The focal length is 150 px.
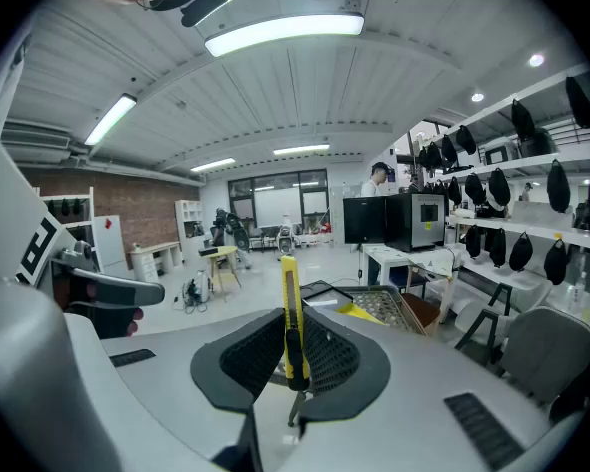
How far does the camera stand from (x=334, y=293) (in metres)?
0.738

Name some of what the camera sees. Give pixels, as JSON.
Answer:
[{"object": "yellow utility knife", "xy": [289, 300]}]

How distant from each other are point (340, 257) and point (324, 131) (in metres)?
2.786

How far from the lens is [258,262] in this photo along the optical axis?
373.8cm

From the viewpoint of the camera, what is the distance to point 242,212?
16.650 feet

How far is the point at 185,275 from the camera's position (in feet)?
9.966

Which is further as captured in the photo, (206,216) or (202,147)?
(206,216)

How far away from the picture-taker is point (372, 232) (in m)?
1.388

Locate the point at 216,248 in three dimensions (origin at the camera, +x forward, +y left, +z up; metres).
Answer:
(1.951, 1.091, -0.176)

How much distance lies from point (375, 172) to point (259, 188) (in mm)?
4077

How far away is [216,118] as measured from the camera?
6.740 feet

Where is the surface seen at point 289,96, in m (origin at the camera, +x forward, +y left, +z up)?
(1.800, 0.069, 2.111)

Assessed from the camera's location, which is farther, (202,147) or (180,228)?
(180,228)

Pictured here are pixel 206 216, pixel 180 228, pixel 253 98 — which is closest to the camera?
pixel 253 98

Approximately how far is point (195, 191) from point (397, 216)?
6.164 metres

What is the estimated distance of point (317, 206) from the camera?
5038mm

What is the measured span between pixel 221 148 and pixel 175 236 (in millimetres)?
3059

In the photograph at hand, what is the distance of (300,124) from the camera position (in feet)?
8.695
